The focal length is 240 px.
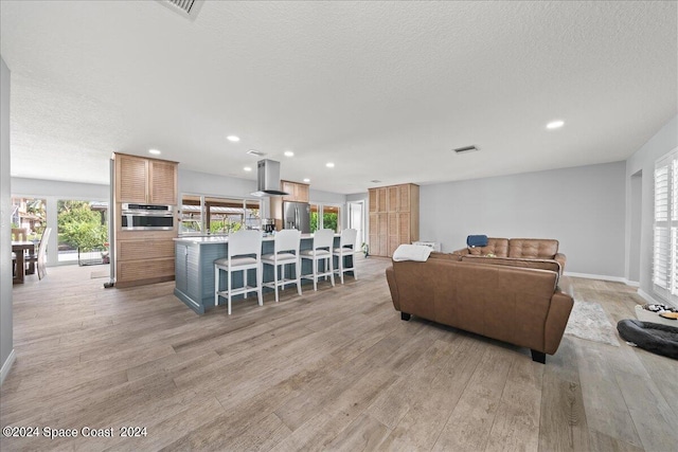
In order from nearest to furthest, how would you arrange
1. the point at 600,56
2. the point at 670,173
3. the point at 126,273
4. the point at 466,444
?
the point at 466,444
the point at 600,56
the point at 670,173
the point at 126,273

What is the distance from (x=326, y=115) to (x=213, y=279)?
278 centimetres

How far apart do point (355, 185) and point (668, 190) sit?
6.35m

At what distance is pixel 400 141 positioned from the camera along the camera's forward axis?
387cm

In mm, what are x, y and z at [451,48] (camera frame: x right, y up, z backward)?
(844, 1331, -1805)

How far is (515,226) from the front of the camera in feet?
20.6

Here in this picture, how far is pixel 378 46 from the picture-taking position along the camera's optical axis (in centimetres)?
180

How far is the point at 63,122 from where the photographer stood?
3.17 metres

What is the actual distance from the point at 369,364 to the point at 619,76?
10.9 ft

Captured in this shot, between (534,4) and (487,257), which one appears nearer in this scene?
(534,4)

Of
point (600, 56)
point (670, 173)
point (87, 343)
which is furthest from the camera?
point (670, 173)

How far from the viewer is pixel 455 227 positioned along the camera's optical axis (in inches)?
289

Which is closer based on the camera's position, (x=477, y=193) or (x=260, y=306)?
(x=260, y=306)

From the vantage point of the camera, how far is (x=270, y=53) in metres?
1.89

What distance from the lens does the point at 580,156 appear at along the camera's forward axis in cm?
459

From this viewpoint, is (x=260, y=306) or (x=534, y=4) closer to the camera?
(x=534, y=4)

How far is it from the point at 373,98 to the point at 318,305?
2740 millimetres

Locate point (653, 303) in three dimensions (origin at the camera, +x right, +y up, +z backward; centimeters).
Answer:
(452, -111, -347)

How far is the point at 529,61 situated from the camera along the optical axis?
196 centimetres

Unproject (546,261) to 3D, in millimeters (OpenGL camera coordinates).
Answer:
(1822, -317, -2123)

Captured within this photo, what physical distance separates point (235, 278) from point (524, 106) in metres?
4.41

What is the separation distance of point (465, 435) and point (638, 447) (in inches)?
34.5

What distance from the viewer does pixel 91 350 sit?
221cm
